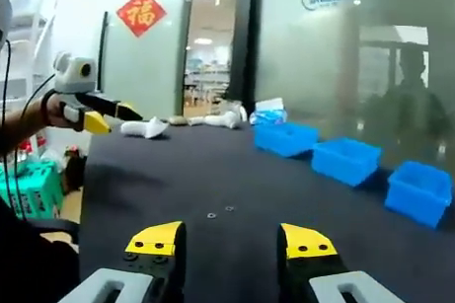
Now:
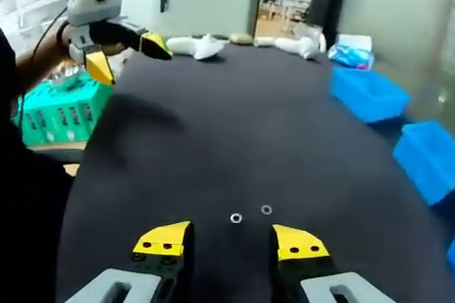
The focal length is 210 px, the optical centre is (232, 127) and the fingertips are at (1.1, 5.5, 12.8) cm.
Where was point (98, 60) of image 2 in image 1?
[96, 116]
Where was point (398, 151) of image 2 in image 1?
[316, 163]
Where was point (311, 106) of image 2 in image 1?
[246, 156]
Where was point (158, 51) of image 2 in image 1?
[134, 115]
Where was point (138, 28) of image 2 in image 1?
[112, 99]
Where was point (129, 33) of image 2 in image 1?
[106, 102]
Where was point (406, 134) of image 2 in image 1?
[317, 150]
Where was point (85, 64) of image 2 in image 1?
[82, 121]
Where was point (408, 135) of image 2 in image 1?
[320, 150]
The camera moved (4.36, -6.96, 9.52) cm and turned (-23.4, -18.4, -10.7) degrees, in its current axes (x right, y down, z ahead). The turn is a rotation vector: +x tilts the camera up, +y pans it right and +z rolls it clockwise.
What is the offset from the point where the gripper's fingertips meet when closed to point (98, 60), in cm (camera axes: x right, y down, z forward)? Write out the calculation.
Same point in image 1: (96, 116)
Lens distortion: large, but it mostly cancels out here
With the camera's turn undone = (96, 116) rotated by (23.4, 18.4, 10.7) degrees = (179, 11)
Disparity in x = 179 - 98 = 81 px
Pixels from centre = 179 - 232 = -53 px
Depth = (focal length × move right - pixels from centre × move ahead) / disparity = (210 × 4.36 - (-53) × 9.52) / 81 = (915.6 - (-504.56)) / 81 = 1420.16 / 81 = 17.5 cm
Right of the camera ≈ -13.9 cm
Down from the camera ≈ -6.9 cm
From the fingertips = (right, down, depth) - fingertips = (-13.9, -6.9, 17.5) - (1.1, 5.5, 12.8) = (-15.0, -12.4, 4.7) cm
If I closed now, would that point be between the fingertips? no
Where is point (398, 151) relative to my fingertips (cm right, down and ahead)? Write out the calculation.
Same point in image 1: (316, 163)
Lens distortion: large, but it mostly cancels out here
With the camera's turn undone = (316, 163) rotated by (23.4, 18.4, 10.7) degrees = (407, 100)
Disparity in y = 100 - 151 = -51 px
Pixels from centre = 100 - 127 = -27 px
Depth = (focal length × move down - pixels from centre × move ahead) / disparity = (210 × (-6.96) - (-27) × 9.52) / (-51) = (-1461.6 - (-257.04)) / (-51) = -1204.56 / (-51) = 23.6 cm
Right of the camera ≈ 24.3 cm
Down from the camera ≈ 3.5 cm
From the fingertips = (right, down, depth) - fingertips = (24.3, 3.5, 23.6) - (1.1, 5.5, 12.8) = (23.2, -2.0, 10.8) cm
If I closed now, would that point be between the fingertips? no
